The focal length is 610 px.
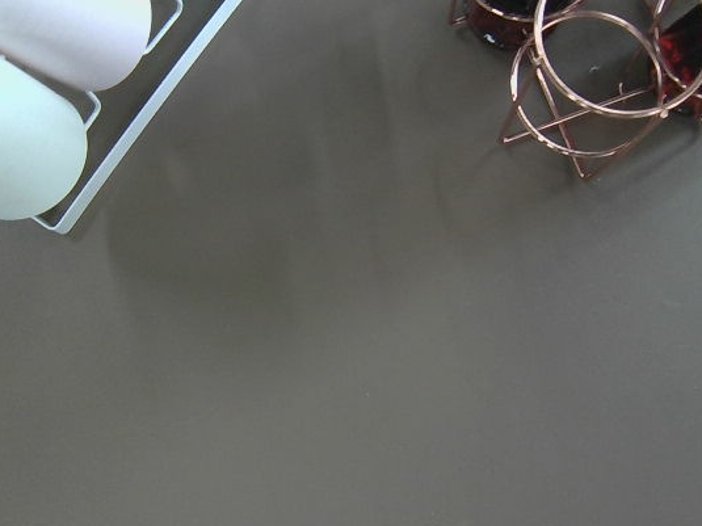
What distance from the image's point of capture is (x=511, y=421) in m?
0.376

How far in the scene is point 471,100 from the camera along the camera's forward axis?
41.1cm

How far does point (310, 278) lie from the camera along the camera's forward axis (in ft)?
1.306

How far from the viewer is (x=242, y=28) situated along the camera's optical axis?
16.86 inches

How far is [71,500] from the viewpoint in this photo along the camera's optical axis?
1.260 ft

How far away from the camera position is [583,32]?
41.2 centimetres

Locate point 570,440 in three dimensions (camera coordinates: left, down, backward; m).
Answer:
(-0.136, 0.110, -0.372)

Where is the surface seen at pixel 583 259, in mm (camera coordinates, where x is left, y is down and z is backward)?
(-150, -3, -390)

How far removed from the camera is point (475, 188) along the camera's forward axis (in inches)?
15.79

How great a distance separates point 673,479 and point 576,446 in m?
0.062

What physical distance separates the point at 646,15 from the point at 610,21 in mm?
24

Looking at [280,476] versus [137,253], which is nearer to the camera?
[280,476]

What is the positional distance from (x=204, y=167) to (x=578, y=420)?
29.2 centimetres

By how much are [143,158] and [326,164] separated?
0.123 meters

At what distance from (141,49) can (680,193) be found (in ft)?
1.108

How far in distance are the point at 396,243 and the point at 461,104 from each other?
104mm

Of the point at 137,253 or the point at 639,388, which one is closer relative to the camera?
the point at 639,388

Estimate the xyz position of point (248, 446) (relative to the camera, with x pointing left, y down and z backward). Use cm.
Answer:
(6.4, 11.6, -38.3)

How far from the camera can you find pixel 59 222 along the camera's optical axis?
40.7 centimetres

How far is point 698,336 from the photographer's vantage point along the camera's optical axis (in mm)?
378

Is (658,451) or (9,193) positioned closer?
(9,193)
